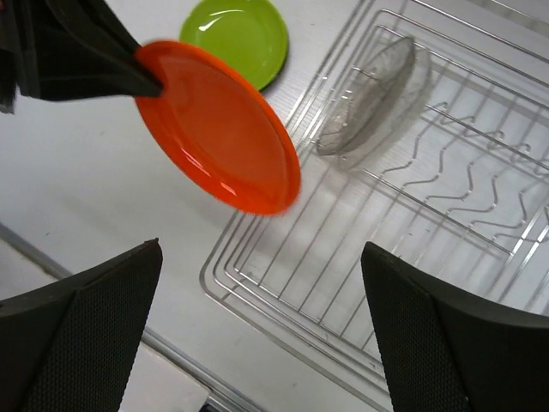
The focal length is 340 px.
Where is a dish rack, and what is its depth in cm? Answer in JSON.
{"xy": [455, 201], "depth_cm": 42.5}
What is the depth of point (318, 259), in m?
0.447
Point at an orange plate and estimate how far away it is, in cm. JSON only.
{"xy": [214, 124], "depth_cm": 28.7}
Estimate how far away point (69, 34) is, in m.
0.192
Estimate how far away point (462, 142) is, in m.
0.426
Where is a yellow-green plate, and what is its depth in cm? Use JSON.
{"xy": [243, 32], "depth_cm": 46.6}
